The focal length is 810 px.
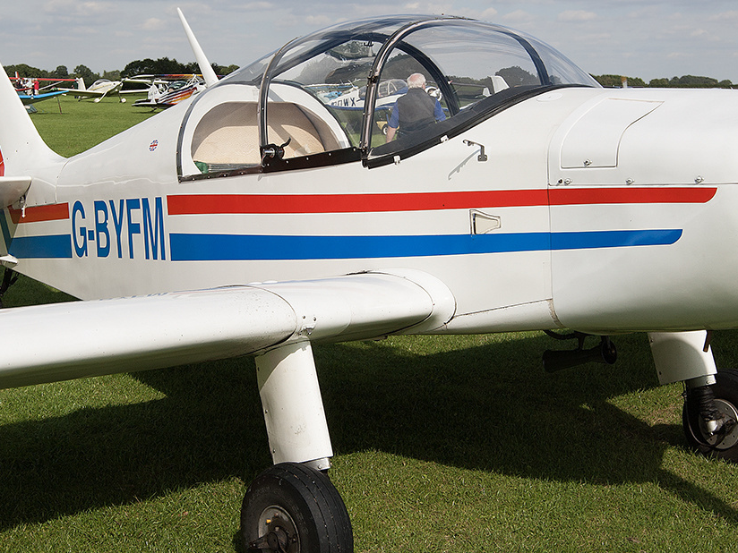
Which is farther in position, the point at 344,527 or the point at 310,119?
the point at 310,119

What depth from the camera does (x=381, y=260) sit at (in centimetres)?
383

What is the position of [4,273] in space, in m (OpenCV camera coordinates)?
(-3.36, -0.04, 7.48)

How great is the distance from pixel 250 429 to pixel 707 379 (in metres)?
2.64

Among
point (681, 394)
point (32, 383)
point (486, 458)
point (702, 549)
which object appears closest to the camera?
point (32, 383)

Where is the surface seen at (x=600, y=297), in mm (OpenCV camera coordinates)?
(946, 83, 3317)

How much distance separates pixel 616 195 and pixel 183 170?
95.9 inches

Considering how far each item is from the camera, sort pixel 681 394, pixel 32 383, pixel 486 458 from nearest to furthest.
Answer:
pixel 32 383
pixel 486 458
pixel 681 394

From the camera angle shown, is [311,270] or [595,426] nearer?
[311,270]

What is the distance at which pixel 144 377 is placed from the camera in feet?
19.8

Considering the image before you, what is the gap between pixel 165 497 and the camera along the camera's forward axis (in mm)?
4075

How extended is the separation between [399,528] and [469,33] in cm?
242

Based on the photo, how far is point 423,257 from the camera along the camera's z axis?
146 inches

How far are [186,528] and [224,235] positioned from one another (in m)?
1.50

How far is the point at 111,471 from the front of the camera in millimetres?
4384

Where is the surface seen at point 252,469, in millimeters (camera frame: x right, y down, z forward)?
(-627, 1030, 4407)

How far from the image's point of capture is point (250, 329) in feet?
10.2

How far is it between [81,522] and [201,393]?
182 centimetres

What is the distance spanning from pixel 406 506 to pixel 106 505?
1458mm

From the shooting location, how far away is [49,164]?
6241 mm

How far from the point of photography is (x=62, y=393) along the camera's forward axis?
5571 millimetres

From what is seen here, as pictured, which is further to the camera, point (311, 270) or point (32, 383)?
point (311, 270)

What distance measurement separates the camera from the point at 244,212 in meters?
4.24
